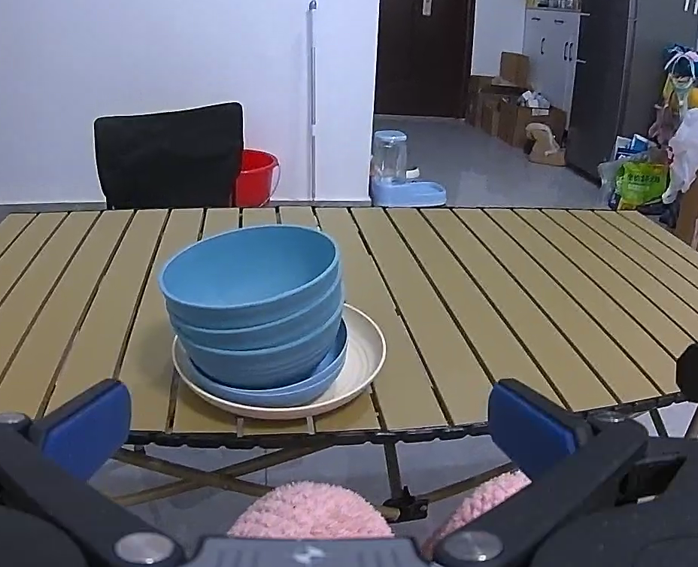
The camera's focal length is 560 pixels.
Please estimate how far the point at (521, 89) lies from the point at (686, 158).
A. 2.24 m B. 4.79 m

A

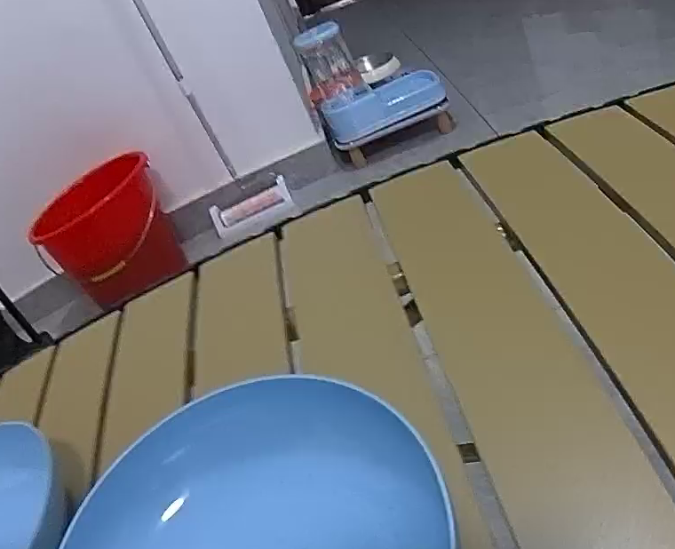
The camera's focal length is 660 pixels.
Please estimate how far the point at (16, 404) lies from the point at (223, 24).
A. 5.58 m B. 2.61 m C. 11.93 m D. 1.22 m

D

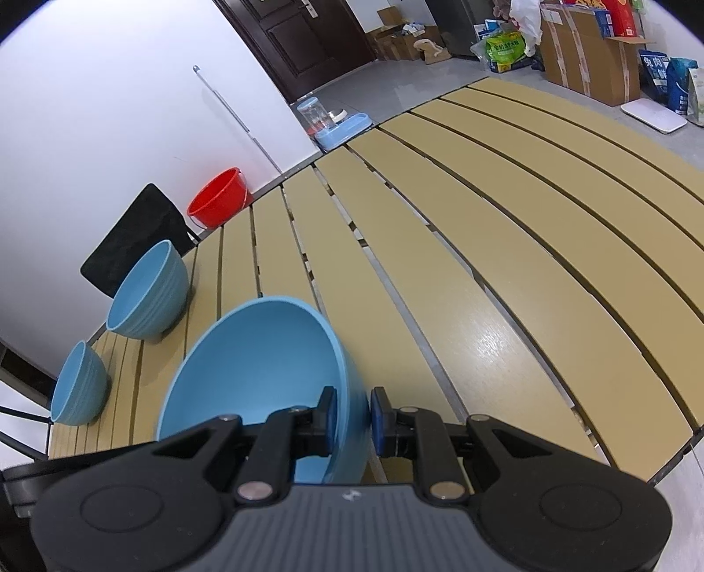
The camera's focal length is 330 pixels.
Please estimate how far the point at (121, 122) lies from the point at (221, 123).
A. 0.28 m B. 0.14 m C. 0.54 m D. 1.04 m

C

